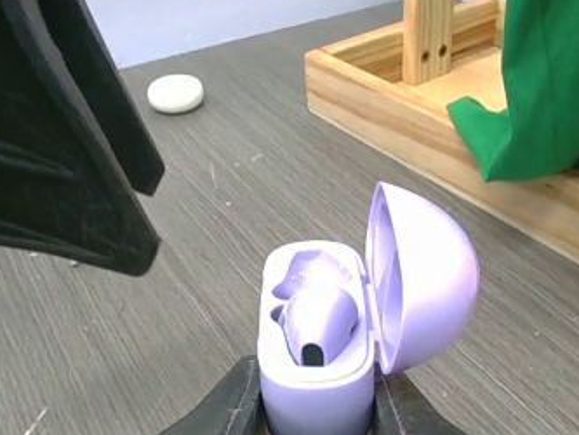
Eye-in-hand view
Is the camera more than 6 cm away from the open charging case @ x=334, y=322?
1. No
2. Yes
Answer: 2. Yes
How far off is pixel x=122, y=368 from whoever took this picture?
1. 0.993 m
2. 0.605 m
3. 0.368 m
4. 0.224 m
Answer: 3. 0.368 m
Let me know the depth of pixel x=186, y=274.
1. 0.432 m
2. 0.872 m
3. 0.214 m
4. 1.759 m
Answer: 1. 0.432 m
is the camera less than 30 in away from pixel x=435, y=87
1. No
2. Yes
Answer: 2. Yes
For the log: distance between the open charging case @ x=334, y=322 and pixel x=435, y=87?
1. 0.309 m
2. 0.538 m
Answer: 2. 0.538 m
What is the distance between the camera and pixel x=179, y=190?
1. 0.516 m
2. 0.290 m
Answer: 1. 0.516 m
